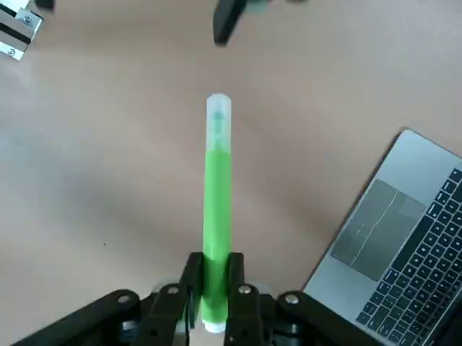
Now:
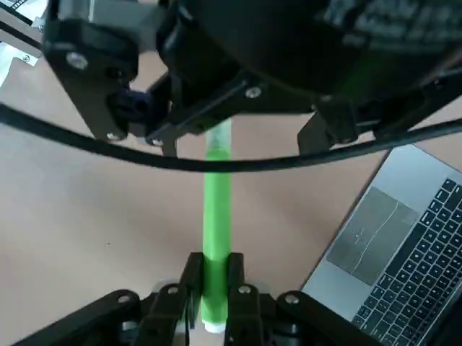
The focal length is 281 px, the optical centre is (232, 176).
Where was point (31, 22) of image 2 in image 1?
[15, 14]
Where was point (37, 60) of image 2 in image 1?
[22, 54]
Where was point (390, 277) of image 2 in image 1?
[396, 272]
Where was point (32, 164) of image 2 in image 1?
[22, 164]
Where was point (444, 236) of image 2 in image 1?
[452, 229]
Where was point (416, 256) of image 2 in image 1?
[423, 249]
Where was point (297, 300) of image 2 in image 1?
on the gripper
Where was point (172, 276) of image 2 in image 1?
[172, 276]
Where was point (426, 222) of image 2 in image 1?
[433, 214]
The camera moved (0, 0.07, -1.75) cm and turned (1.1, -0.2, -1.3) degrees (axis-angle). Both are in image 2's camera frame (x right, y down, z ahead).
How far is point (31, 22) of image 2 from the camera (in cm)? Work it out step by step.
Same point in image 1: (15, 14)
Lens distortion: small
Without the rotation = (15, 14) rotated by (-1.1, 0.2, 1.3) degrees = (23, 17)
Parallax in x = 23 − 31 = -8 px, too small to triangulate
Depth ≈ 46.3 cm
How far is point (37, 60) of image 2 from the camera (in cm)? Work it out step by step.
Same point in image 1: (22, 54)
Lens distortion: small
Without the rotation = (22, 54) rotated by (-1.1, 0.2, 1.3) degrees = (28, 56)
Parallax in x = 28 − 37 = -9 px, too small to triangulate
Depth ≈ 46.2 cm
